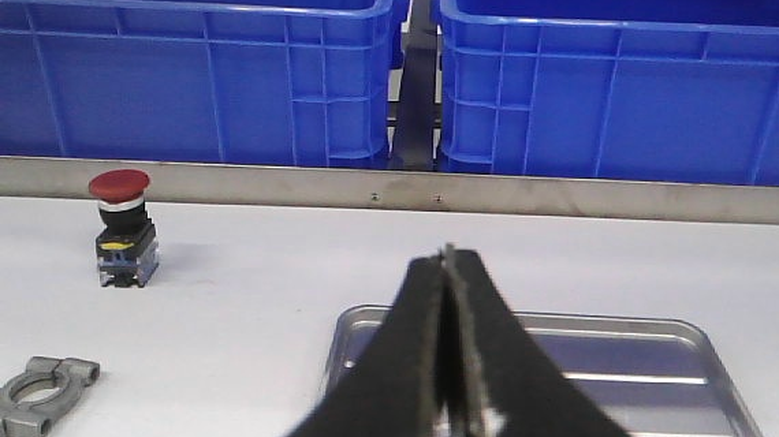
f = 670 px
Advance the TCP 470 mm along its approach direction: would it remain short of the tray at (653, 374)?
nope

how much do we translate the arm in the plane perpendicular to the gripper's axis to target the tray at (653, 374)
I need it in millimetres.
right 130, down 213

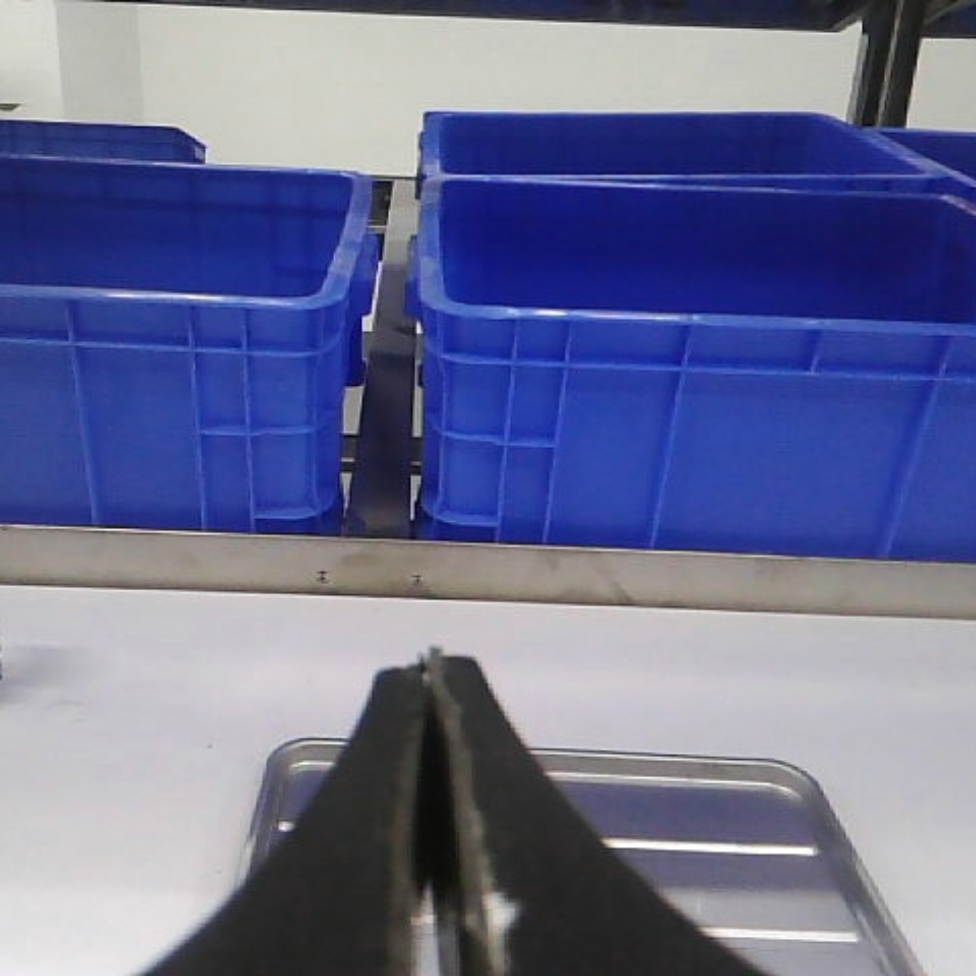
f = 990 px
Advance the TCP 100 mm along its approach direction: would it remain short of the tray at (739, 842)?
yep

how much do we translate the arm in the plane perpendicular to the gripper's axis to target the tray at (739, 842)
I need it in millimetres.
right 129, down 212

